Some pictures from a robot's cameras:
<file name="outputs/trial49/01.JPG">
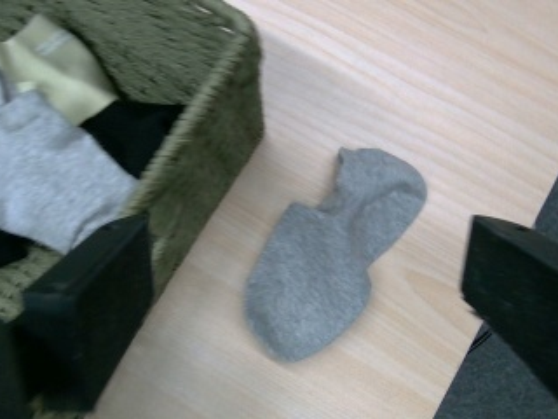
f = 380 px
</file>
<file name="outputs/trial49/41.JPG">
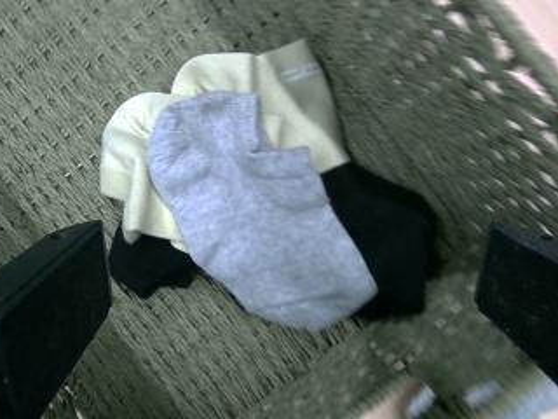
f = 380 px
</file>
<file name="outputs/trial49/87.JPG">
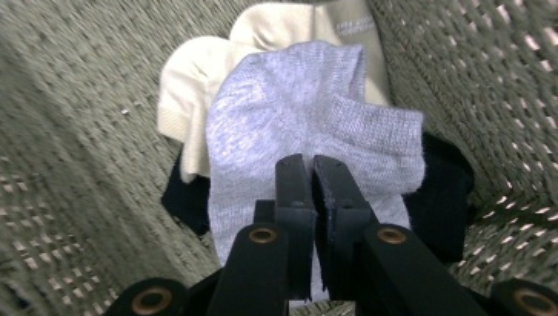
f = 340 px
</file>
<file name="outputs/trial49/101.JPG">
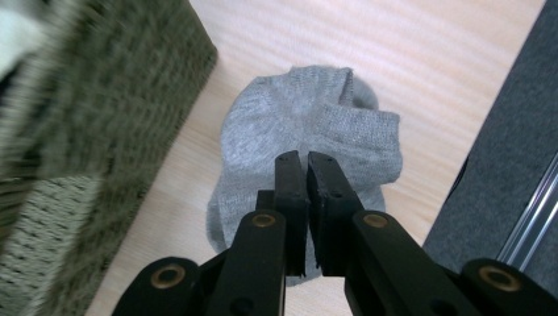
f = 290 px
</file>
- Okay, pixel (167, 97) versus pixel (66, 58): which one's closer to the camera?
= pixel (66, 58)
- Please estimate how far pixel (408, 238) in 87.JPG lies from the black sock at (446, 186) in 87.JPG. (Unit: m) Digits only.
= 0.123
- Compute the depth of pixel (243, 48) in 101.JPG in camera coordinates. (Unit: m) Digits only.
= 0.197
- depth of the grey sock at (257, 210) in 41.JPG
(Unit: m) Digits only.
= 0.190
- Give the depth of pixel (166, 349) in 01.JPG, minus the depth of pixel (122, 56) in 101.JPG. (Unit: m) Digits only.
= 0.144
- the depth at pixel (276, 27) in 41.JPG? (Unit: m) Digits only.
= 0.237
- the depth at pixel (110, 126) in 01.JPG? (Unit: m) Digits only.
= 0.233
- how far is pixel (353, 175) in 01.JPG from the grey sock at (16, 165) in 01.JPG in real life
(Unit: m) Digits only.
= 0.199
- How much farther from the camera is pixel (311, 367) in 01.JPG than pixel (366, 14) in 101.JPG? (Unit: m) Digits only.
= 0.052
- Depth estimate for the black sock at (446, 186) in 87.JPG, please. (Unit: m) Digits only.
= 0.177
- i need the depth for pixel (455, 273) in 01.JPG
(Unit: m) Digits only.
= 0.250
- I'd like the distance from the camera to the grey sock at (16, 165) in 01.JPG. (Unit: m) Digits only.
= 0.208
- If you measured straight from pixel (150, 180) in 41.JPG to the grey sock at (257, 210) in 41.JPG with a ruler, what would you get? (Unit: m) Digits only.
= 0.060
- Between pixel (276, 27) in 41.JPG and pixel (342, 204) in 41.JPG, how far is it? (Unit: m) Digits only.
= 0.120
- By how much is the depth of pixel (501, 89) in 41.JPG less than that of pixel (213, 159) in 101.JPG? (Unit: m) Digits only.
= 0.060
